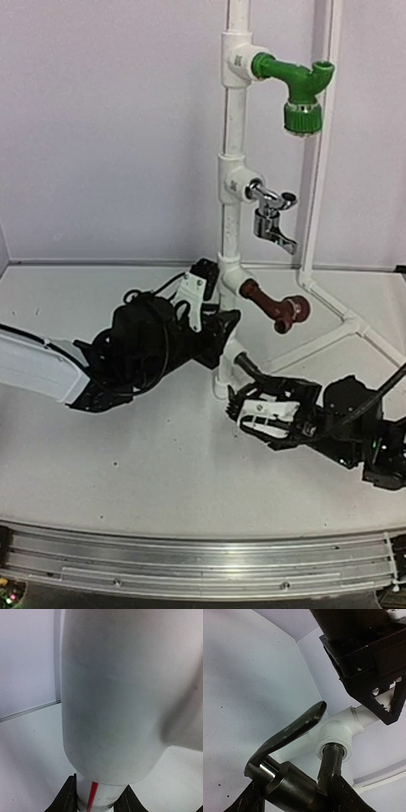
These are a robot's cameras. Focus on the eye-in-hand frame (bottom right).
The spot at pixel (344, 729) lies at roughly 15 centimetres from the camera.
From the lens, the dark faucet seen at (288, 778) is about 8 centimetres away.
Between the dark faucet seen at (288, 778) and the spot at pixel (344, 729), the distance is 9 centimetres.
